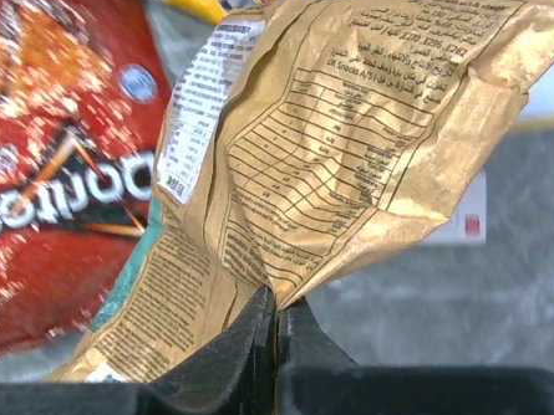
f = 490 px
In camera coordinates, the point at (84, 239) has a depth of 12.9 inches.
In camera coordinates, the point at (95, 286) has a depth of 13.0 inches.
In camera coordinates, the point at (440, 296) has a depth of 15.7 inches.
